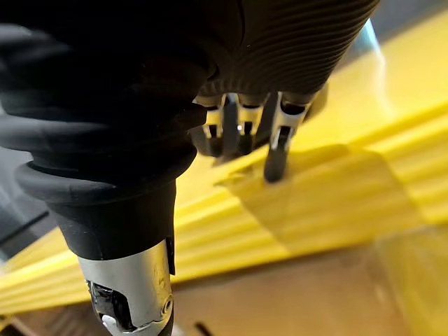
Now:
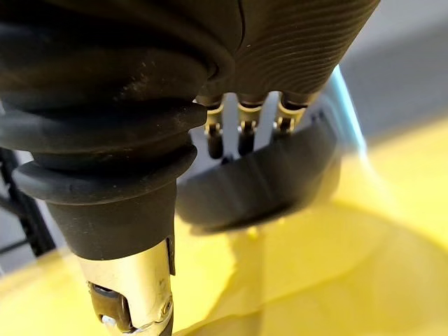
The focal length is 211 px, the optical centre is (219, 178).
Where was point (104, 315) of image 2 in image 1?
on the gripper
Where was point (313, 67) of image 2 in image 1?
on the gripper
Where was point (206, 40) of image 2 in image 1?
on the gripper
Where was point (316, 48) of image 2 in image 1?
on the gripper
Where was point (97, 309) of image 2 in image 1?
on the gripper
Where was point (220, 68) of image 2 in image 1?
on the gripper
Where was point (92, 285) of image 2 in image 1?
on the gripper
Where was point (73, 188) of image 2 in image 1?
on the gripper
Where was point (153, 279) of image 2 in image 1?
on the gripper
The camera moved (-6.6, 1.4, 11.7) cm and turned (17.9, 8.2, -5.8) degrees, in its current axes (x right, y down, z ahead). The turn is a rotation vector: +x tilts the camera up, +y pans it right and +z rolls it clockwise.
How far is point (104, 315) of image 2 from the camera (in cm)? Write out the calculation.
In image 1: it moves with the camera, so can't triangulate
Depth ~ 6.1 cm
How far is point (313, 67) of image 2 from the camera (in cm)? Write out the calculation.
In image 1: it moves with the camera, so can't triangulate
Depth ~ 7.7 cm
